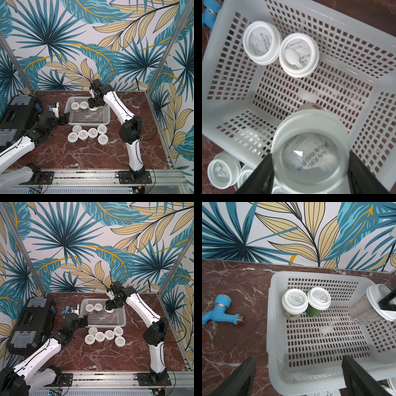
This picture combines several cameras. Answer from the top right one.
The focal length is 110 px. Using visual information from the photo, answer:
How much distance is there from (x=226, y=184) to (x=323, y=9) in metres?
0.365

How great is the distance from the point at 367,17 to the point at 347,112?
0.665 ft

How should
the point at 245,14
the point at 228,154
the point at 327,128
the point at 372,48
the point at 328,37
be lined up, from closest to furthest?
the point at 327,128 → the point at 372,48 → the point at 328,37 → the point at 245,14 → the point at 228,154

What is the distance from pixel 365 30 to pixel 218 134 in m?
0.292

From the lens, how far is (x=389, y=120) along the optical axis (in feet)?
0.568

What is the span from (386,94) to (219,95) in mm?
338

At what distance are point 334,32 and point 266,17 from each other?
0.149 m

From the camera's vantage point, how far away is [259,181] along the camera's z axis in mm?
69

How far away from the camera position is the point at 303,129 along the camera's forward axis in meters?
0.082

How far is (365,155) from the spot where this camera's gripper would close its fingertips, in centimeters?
15.8

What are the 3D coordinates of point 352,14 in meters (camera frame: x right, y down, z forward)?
(0.122, -0.175, 0.230)

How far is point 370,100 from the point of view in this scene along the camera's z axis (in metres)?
0.227

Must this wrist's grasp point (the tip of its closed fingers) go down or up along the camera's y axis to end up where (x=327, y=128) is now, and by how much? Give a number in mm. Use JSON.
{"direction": "up", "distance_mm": 27}

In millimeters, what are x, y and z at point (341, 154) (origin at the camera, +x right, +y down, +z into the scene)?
(33, 42, 82)

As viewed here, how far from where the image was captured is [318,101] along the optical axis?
26.1 centimetres

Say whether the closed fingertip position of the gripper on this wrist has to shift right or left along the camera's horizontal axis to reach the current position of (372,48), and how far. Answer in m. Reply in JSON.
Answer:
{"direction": "right", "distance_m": 0.099}

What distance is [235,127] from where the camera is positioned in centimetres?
24.5

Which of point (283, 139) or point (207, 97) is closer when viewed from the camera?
point (283, 139)

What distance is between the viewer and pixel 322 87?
0.256 metres

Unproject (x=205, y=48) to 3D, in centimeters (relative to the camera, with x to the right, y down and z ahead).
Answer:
(-26.5, -13.1, 34.4)

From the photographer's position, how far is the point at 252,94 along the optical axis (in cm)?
30.5

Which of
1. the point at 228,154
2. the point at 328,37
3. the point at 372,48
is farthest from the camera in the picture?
the point at 228,154

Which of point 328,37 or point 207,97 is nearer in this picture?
point 328,37

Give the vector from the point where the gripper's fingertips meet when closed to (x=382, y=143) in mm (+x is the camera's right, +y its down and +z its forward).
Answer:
(126, 22, 71)

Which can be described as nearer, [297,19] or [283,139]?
[283,139]

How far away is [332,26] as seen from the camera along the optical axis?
16.0 cm

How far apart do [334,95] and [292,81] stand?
10.8 centimetres
